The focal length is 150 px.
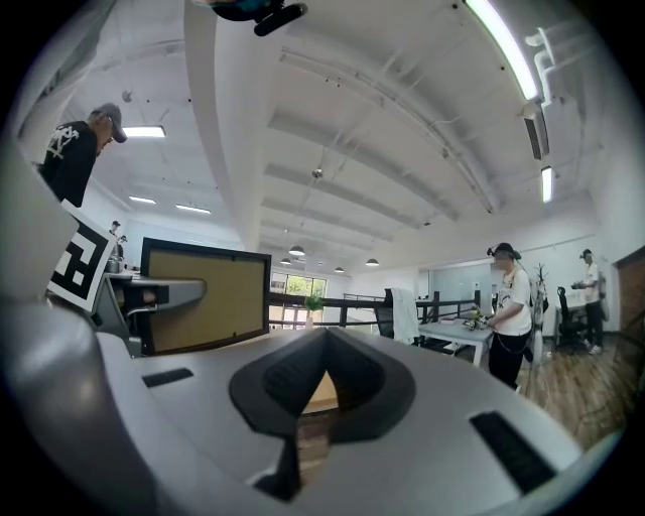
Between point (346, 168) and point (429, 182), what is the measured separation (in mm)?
1940

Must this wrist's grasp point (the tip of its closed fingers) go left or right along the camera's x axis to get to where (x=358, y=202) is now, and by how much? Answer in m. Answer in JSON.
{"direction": "right", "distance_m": 0.859}

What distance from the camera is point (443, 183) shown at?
2.740 m

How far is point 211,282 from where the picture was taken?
0.194m

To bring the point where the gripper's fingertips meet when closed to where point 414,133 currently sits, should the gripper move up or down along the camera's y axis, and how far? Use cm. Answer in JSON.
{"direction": "up", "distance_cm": 204.3}

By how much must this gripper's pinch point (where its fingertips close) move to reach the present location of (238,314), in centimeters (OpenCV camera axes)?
(-14.8, 5.4, 13.1)

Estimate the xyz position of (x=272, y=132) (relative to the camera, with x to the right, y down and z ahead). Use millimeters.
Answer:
(-999, -2291, 2320)

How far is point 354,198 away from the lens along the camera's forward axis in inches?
149.11

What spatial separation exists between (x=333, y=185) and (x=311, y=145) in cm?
119.1

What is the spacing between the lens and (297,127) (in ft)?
7.245

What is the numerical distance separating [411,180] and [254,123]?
128.84 inches

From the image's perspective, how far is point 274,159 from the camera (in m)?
3.012

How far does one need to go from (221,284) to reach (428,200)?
4.276 meters

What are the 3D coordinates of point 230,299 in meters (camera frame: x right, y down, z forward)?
(-0.160, 0.076, 0.225)

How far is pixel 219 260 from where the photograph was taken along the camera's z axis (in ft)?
0.677

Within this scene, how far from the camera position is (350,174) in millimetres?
3240

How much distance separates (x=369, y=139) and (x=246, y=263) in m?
3.005

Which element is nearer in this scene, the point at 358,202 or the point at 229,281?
the point at 229,281

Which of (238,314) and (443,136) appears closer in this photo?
(238,314)

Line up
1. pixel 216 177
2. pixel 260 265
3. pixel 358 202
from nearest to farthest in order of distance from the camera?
pixel 260 265
pixel 216 177
pixel 358 202

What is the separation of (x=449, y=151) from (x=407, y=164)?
36.09 inches

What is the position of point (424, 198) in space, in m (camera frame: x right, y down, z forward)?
(2.398, -1.370, 3.192)

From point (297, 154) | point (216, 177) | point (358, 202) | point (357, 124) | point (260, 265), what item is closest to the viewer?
point (260, 265)

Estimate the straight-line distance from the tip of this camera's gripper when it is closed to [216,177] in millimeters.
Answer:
2234

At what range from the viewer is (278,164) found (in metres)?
3.151

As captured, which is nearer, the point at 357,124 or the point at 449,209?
the point at 357,124

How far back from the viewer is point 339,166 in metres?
3.038
